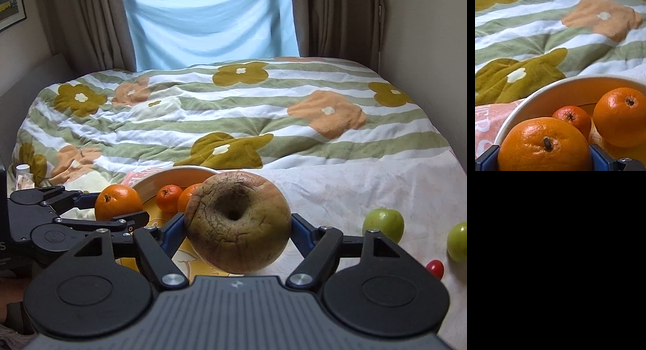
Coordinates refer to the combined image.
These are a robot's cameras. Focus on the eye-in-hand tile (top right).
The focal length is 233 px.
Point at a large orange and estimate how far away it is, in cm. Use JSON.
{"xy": [544, 162], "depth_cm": 11.6}
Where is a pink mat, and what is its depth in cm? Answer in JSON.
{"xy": [475, 129], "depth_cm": 23.0}
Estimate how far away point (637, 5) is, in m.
0.824
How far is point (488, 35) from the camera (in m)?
0.707
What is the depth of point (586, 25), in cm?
71.2
